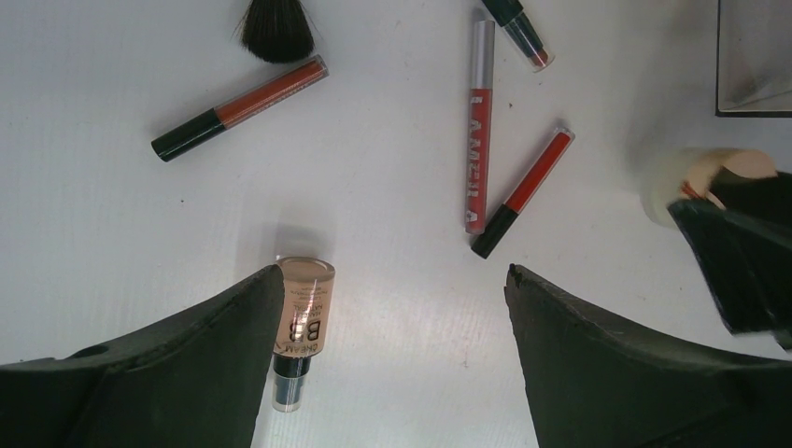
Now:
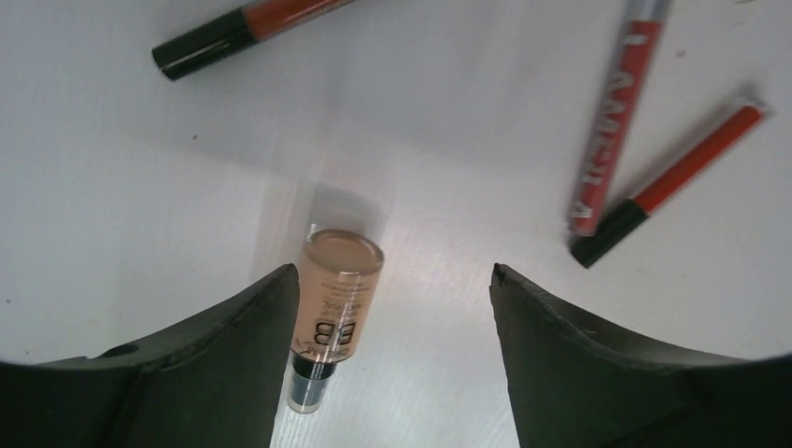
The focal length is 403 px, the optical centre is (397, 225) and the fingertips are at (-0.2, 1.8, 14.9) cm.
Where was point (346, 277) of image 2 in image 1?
[308, 284]
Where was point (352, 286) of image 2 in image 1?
[313, 289]
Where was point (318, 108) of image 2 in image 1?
[273, 169]
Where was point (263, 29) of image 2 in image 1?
[229, 120]
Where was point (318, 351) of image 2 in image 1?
[294, 348]
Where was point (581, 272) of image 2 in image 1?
[483, 262]
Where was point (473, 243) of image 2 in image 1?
[402, 252]
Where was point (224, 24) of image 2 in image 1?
[201, 120]
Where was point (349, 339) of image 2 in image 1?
[317, 335]
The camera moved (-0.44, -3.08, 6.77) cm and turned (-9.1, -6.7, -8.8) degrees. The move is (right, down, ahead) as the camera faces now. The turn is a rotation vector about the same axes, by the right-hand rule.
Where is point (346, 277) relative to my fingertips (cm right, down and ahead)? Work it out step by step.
Match in image 1: (308, 284)
Lens distortion: small
Without the rotation = (308, 284) rotated by (9.1, 6.7, 8.8) degrees = (354, 209)
Parallax in y = 209 - 277 = -68 px
Pixels from centre = 209 - 225 = -16 px
Depth = (focal length * move down - pixels from centre * move ahead) / parallax = (403 * (-3.08) - (-16) * 6.77) / (-68) = (-1241.24 - (-108.32)) / (-68) = -1132.92 / (-68) = 16.7 cm
Right of the camera = (x - centre x) * depth / focal length = (346 - 397) * 16.7 / 403 = -2.1 cm
Down from the camera = (y - centre y) * depth / focal length = (277 - 225) * 16.7 / 403 = 2.2 cm
From the fingertips = (right, down, depth) - fingertips = (-2.1, 2.2, 16.7) - (-0.2, 1.8, 14.9) = (-1.9, 0.4, 1.8) cm
Between the fingers? maybe
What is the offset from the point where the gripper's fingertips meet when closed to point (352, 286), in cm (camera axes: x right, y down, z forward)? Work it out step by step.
Match in image 1: (313, 289)
Lens distortion: small
Without the rotation = (313, 289) rotated by (9.1, 6.7, 8.8) degrees = (358, 214)
Parallax in y = 214 - 286 = -72 px
Pixels from centre = 214 - 225 = -11 px
Depth = (focal length * move down - pixels from centre * move ahead) / parallax = (403 * (-3.08) - (-11) * 6.77) / (-72) = (-1241.24 - (-74.47)) / (-72) = -1166.77 / (-72) = 16.2 cm
Right of the camera = (x - centre x) * depth / focal length = (352 - 397) * 16.2 / 403 = -1.8 cm
Down from the camera = (y - centre y) * depth / focal length = (286 - 225) * 16.2 / 403 = 2.5 cm
From the fingertips = (right, down, depth) - fingertips = (-1.8, 2.5, 16.2) - (-0.2, 1.8, 14.9) = (-1.6, 0.7, 1.3) cm
Between the fingers? maybe
